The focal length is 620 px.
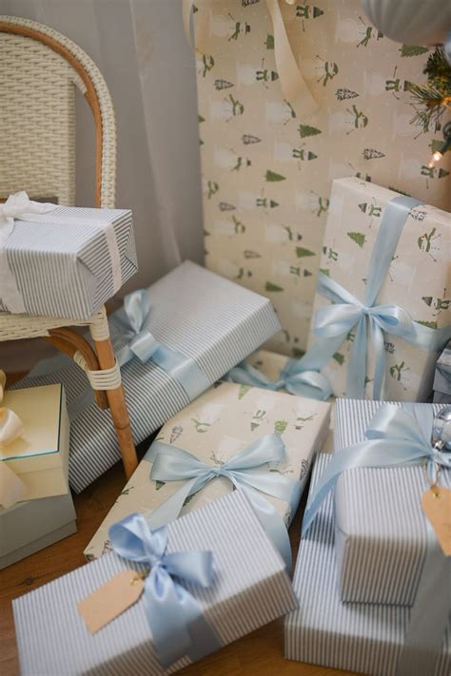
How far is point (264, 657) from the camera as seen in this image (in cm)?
103

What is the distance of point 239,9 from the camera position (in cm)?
124

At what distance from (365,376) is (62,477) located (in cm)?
65

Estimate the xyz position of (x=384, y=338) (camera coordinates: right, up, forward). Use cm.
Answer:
(32, 0, 126)

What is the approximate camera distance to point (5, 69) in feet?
4.02

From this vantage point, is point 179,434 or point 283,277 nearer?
point 179,434

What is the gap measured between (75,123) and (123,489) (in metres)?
0.81

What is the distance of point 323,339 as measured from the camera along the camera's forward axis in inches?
54.0

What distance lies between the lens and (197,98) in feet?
4.76

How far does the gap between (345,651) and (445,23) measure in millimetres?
932

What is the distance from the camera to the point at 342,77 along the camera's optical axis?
1207 mm

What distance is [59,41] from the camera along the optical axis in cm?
121

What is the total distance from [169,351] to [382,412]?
19.3 inches

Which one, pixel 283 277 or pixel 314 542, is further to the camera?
pixel 283 277

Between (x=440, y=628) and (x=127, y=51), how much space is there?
4.29 feet

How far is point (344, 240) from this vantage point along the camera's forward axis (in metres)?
1.28

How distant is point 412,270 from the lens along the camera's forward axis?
1171 millimetres

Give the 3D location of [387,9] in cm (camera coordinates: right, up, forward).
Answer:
(23, 47, 89)

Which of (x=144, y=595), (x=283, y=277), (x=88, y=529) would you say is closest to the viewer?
(x=144, y=595)

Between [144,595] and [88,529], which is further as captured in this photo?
[88,529]

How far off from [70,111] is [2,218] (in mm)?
335

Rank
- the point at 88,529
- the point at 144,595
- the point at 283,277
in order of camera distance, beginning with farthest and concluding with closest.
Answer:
the point at 283,277 → the point at 88,529 → the point at 144,595

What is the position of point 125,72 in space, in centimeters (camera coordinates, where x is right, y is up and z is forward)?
(-23, 61, 144)
